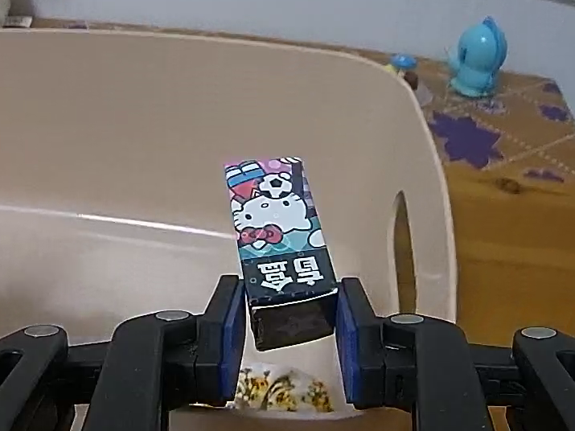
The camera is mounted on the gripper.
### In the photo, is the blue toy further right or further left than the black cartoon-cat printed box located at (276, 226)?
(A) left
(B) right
B

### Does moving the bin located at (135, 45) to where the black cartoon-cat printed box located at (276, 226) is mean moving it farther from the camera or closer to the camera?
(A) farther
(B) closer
B

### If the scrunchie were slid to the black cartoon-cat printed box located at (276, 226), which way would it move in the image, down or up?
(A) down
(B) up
B

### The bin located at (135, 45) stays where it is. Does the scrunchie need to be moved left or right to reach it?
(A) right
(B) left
B

